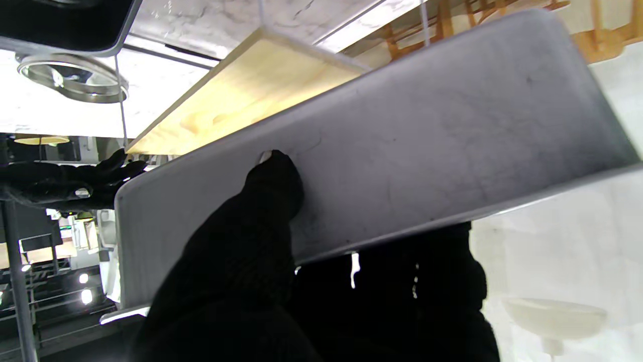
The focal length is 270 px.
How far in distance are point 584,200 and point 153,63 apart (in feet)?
2.645

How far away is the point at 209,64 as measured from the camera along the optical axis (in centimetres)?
53.2

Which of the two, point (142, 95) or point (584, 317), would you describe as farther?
point (142, 95)

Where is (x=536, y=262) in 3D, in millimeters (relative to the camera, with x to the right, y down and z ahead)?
(403, 127, 496)

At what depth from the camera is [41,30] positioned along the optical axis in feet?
1.058

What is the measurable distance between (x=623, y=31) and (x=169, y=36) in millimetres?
720

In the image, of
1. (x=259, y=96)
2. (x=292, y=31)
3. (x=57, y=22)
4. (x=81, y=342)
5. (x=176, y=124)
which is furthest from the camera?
(x=81, y=342)

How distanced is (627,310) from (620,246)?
9.9cm

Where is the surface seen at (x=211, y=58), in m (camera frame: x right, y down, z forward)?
(-0.196, -0.252, 0.515)

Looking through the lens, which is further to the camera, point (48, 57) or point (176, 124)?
point (48, 57)

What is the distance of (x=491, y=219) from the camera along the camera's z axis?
0.547 m

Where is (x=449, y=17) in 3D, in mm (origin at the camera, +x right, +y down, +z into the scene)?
(286, -371, 578)

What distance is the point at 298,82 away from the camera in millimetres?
221

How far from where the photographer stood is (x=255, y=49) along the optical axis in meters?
0.175

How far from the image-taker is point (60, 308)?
5.179 meters

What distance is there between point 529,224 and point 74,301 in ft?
24.139

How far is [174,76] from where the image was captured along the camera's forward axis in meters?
0.568

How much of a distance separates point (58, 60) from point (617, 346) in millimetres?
1003

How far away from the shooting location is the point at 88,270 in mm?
5570

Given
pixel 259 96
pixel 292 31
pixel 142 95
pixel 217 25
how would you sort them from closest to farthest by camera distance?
pixel 259 96, pixel 217 25, pixel 292 31, pixel 142 95

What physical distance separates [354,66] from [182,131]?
0.696ft

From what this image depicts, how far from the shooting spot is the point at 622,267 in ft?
1.400
